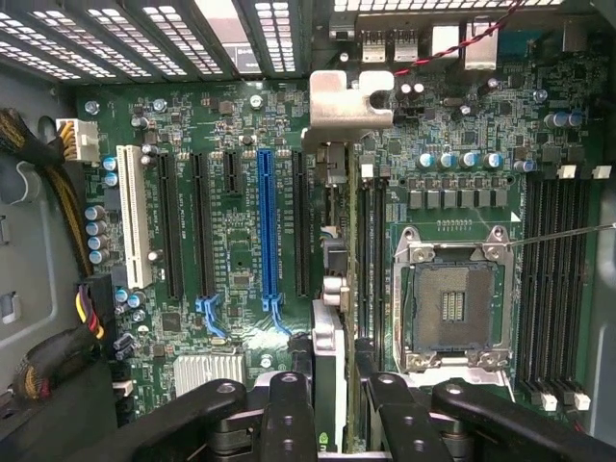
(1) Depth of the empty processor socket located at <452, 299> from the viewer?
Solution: Around 0.241 metres.
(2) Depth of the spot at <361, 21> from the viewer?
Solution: Around 0.193 metres.
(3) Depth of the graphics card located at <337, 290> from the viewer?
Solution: Around 0.143 metres.
